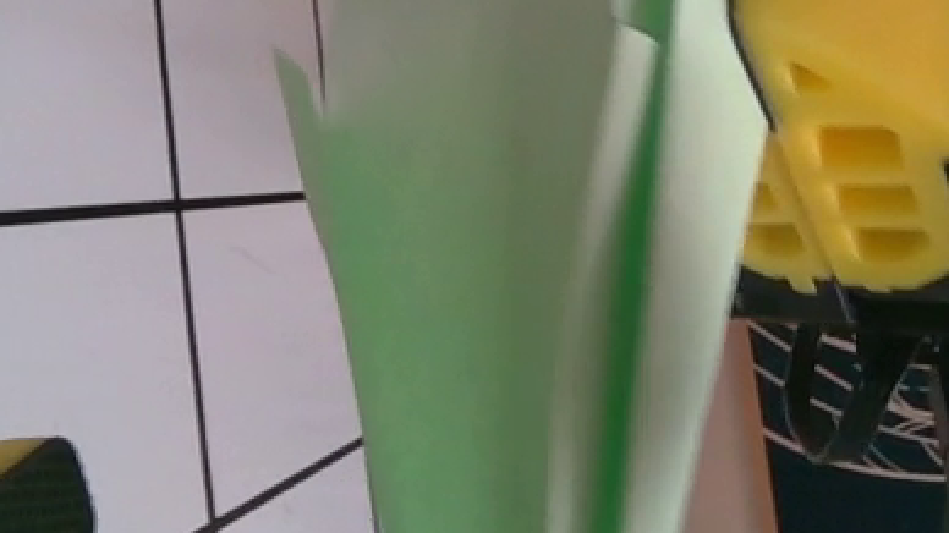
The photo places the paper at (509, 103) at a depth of 98 mm.
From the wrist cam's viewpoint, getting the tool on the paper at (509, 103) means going up.
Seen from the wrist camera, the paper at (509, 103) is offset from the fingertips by 1 mm to the left.
